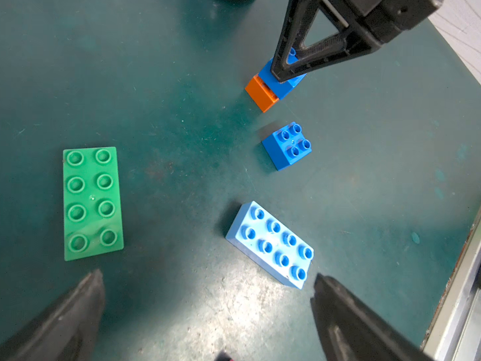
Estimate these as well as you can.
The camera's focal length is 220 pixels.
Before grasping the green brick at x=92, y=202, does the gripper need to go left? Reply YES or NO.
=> YES
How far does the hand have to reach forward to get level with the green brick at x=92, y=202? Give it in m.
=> 0.052 m
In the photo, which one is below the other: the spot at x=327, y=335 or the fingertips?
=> the spot at x=327, y=335
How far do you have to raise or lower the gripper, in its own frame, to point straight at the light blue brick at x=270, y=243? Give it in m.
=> 0.034 m down
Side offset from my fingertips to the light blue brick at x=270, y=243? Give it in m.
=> 0.045 m right
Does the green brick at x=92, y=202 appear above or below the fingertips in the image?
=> above
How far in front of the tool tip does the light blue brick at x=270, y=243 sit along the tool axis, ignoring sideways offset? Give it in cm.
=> 5.9 cm
